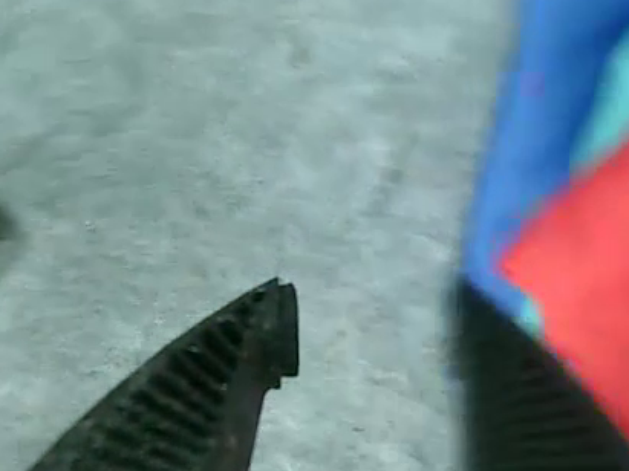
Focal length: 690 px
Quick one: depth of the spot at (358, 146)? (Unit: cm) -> About 22.7 centimetres.
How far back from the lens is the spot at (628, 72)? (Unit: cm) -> About 18.9 centimetres.
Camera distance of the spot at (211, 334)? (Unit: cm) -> About 11.6 centimetres.
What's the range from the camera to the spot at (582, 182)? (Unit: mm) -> About 178 millimetres.
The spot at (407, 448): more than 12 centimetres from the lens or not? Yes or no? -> Yes.
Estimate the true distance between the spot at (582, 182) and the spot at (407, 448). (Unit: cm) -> About 13.0 centimetres.
